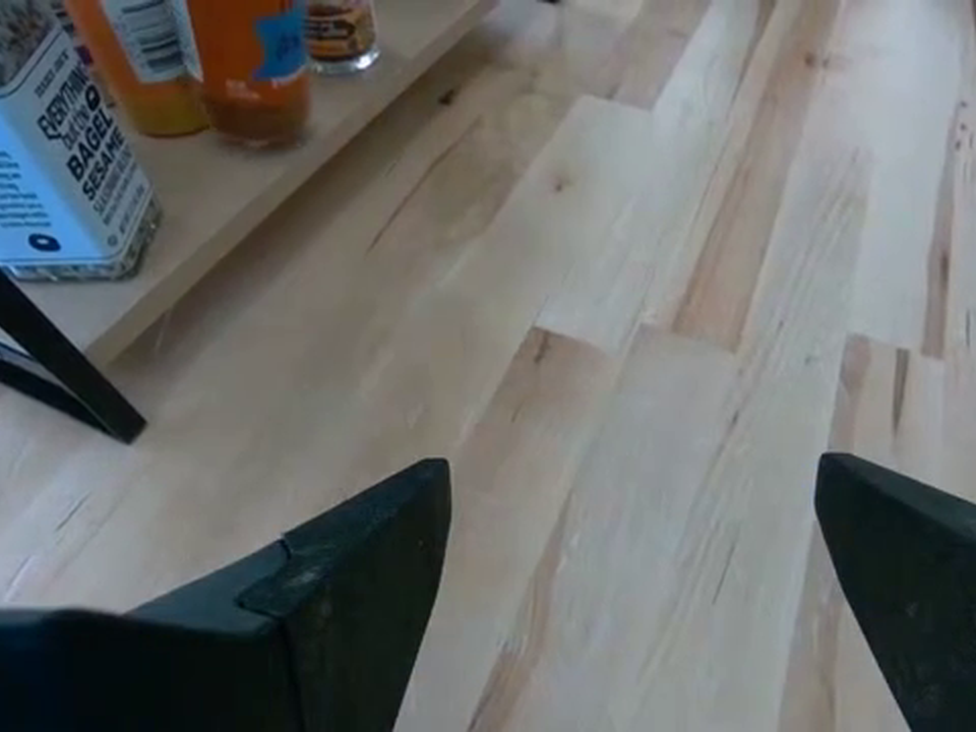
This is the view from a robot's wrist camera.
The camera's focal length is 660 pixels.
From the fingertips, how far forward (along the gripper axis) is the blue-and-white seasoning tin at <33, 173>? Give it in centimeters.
10.4
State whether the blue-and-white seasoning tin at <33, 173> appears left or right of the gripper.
left
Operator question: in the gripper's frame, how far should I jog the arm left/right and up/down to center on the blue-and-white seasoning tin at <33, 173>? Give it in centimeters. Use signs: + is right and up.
(-16.8, 4.5)
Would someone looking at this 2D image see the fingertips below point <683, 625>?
no
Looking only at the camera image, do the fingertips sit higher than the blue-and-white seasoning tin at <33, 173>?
no
